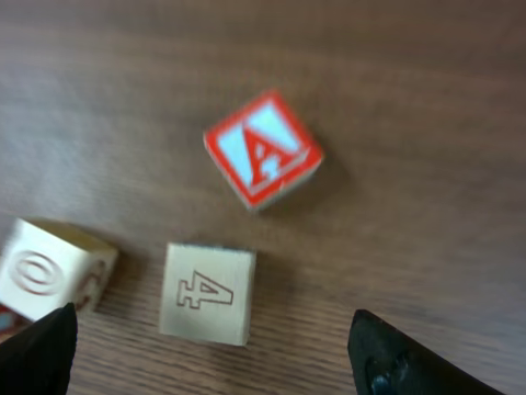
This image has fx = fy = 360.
The sideways correction needed to align the end effector with the cube at (x=209, y=273) is 1 mm left.
The cube at (x=209, y=273) sits 121 mm from the camera.
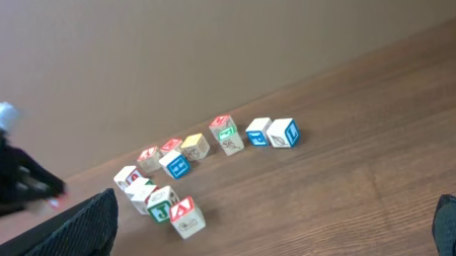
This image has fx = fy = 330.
The sideways correction needed to align the end effector with the cube at (x=187, y=218) is 101 mm left.
The cube at (x=187, y=218) sits 373 mm from the camera.
